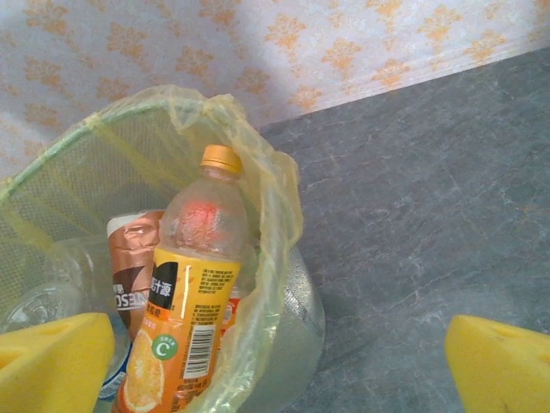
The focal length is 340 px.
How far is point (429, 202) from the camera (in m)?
0.46
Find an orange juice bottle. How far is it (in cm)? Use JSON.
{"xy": [199, 249], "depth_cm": 22.5}
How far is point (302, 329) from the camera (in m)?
0.28
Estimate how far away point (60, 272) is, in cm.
28.7
